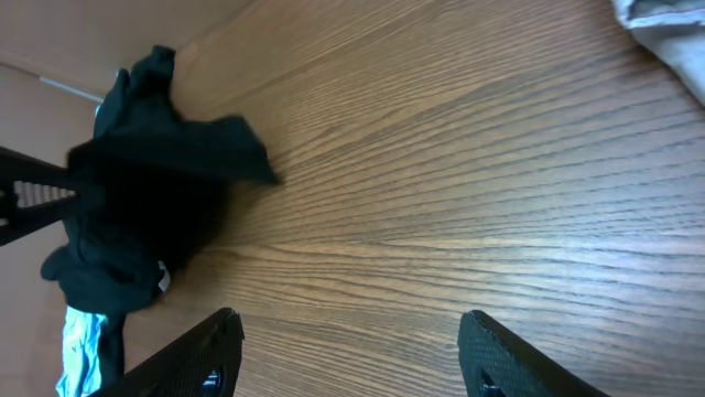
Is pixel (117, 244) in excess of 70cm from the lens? No
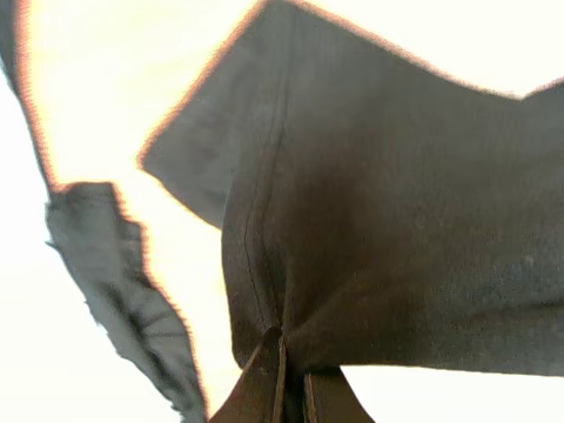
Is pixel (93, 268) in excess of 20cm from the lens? Yes
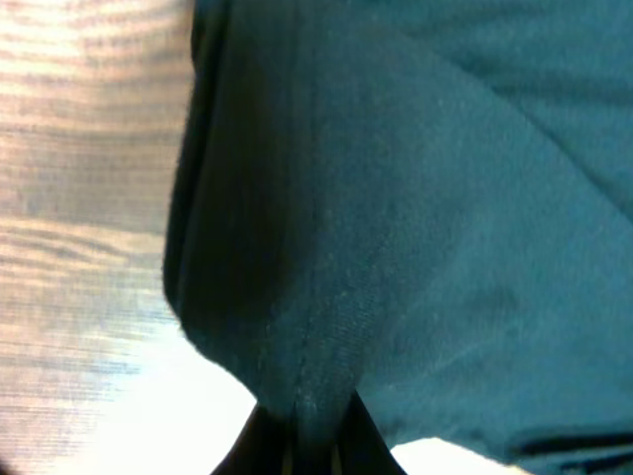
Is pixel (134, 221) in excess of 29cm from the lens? No
